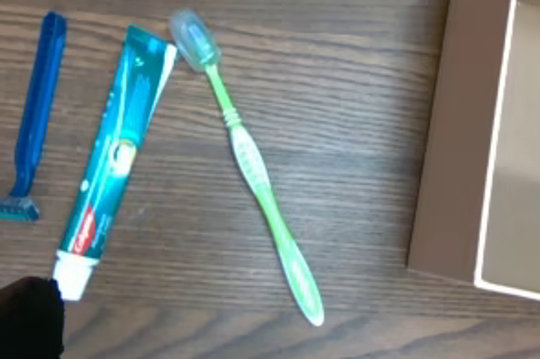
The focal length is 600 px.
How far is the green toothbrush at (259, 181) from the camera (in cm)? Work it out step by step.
Real size ≈ 18.3 cm
Opposite edges: (181, 12), (323, 316)
Size in pixels = √((323 − 181)² + (316 − 12)²) = 336 px
Distance from the camera = focal length × real size ÷ size in pixels = 600 × 18.3 ÷ 336 = 32.7 cm
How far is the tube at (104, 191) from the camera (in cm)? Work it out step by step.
Real size ≈ 14.2 cm
Opposite edges: (70, 299), (154, 37)
Size in pixels = √((154 − 70)² + (299 − 37)²) = 275 px
Distance from the camera = focal length × real size ÷ size in pixels = 600 × 14.2 ÷ 275 = 31.0 cm
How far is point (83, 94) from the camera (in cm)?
33.1
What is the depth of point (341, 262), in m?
0.338
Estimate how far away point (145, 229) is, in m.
0.322
